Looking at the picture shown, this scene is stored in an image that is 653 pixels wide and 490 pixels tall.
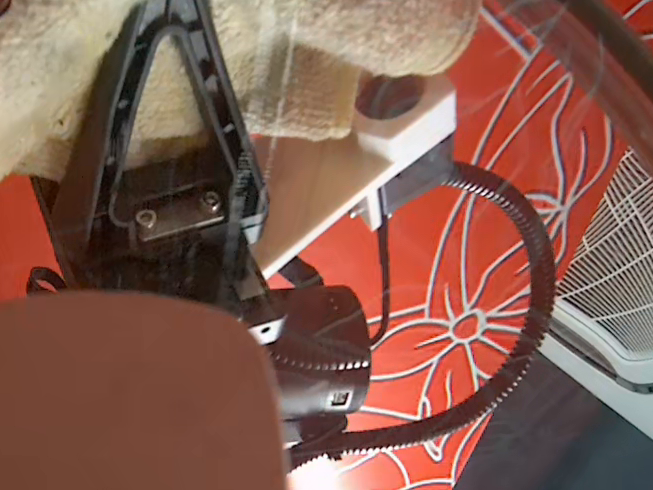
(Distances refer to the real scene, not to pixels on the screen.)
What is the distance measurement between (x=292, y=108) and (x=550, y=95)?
592mm

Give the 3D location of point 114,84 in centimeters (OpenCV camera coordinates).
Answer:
(-5.8, -4.3, 18.6)

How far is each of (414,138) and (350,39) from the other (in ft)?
0.224

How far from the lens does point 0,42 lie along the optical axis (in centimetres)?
15.1

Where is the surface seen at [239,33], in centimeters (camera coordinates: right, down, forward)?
(-2.6, -5.5, 19.9)

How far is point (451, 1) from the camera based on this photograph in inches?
7.91

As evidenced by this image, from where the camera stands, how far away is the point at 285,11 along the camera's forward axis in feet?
0.644

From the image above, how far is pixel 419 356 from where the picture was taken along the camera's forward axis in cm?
84.3

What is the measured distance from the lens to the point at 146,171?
210 mm

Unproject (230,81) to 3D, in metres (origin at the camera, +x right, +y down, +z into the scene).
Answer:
(-0.029, -0.045, 0.208)

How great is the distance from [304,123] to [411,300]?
0.586m

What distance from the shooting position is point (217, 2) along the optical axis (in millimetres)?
188

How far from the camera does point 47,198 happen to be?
210mm

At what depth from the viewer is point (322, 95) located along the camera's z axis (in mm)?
232

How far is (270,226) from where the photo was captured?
0.874 ft

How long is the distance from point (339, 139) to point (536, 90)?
0.551 m
